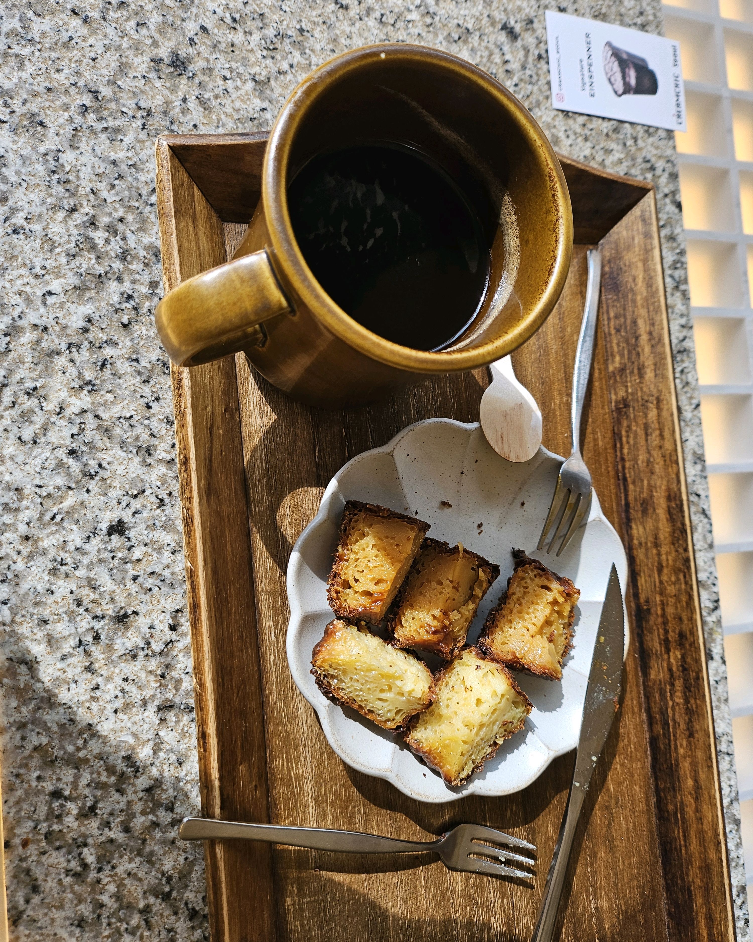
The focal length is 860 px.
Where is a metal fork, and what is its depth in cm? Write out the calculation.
Position in the image: (448, 846)
Opposite edges: (183, 826), (533, 863)
Size in pixels = sqrt((533 - 183)**2 + (863 - 826)**2) = 352 px
Physical size ~ 15.1 cm
Distance from the camera = focal length * physical size / size in pixels = 860 * 15.1 / 352 = 36.9 cm
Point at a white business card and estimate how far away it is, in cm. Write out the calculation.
Position in the image: (615, 71)
Opposite edges: (547, 42), (684, 103)
Size in pixels = sqrt((684 - 547)**2 + (103 - 42)**2) = 150 px
Physical size ~ 8.5 cm
Distance from the camera = focal length * physical size / size in pixels = 860 * 8.5 / 150 = 48.7 cm
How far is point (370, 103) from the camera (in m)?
0.321
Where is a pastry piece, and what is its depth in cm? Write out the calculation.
Position in the image: (468, 716)
Opposite edges: (435, 768), (501, 664)
Size in pixels = sqrt((501 - 435)**2 + (768 - 664)**2) = 123 px
Physical size ~ 5.2 cm
Distance from the camera = focal length * physical size / size in pixels = 860 * 5.2 / 123 = 36.4 cm
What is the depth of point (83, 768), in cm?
39.7
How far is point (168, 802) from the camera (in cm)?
40.2
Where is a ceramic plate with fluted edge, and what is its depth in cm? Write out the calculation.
Position in the image: (488, 532)
Opposite edges: (448, 419), (462, 795)
Size in pixels = sqrt((462 - 448)**2 + (795 - 419)**2) = 376 px
Physical size ~ 16.7 cm
Distance from the camera = focal length * physical size / size in pixels = 860 * 16.7 / 376 = 38.2 cm
